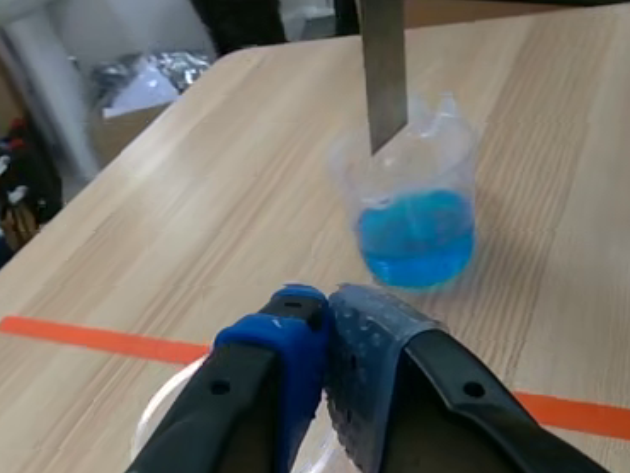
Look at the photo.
<question>How wide do my fingers need to spread to hold the blue solution?</question>
<answer>72mm wide.</answer>
<question>How far does the camera sit from the blue solution?</question>
<answer>Close to 409mm.</answer>
